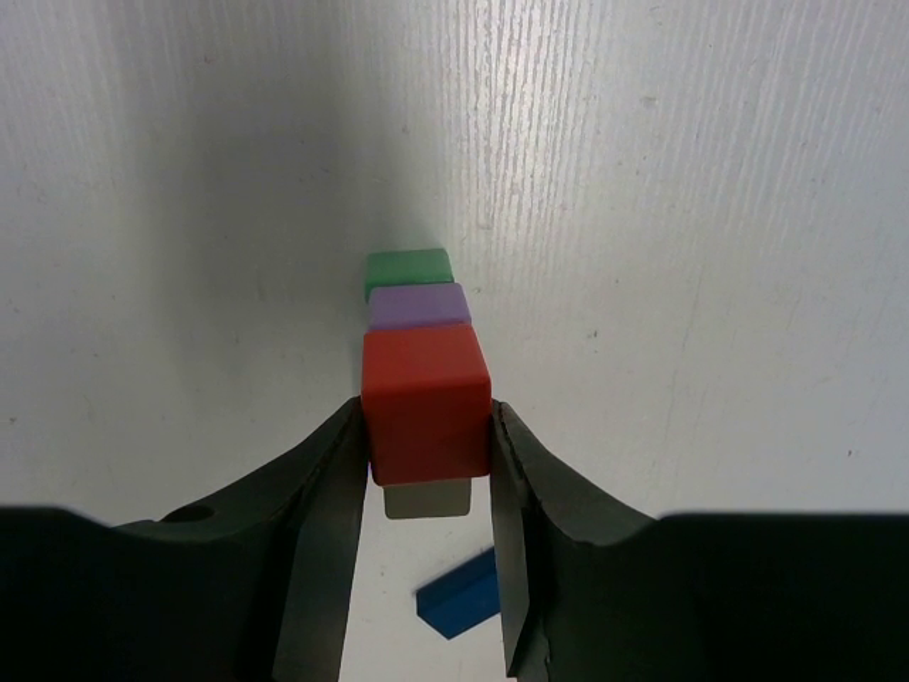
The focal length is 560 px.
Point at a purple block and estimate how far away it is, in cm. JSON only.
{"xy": [408, 306], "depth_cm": 16.2}
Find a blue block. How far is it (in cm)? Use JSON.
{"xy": [459, 600], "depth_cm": 28.2}
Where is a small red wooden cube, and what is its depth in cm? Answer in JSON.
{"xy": [428, 390], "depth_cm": 12.7}
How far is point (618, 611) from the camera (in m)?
0.05
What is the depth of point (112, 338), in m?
0.21
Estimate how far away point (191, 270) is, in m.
0.20
